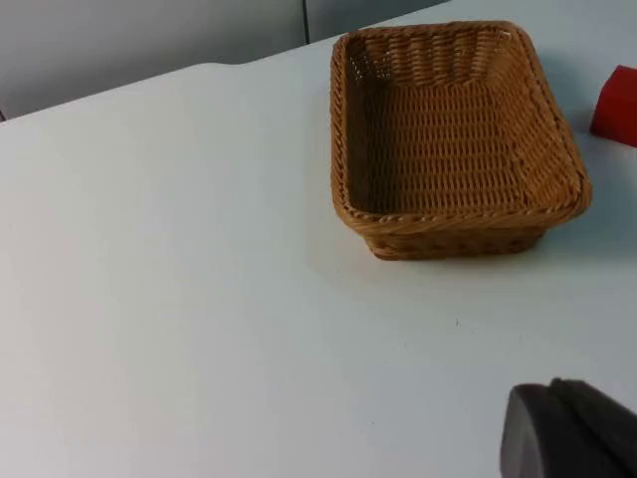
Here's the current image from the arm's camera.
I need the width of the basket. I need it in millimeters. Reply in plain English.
Around 202 mm across.
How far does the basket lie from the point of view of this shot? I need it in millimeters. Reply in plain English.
609 mm, roughly.
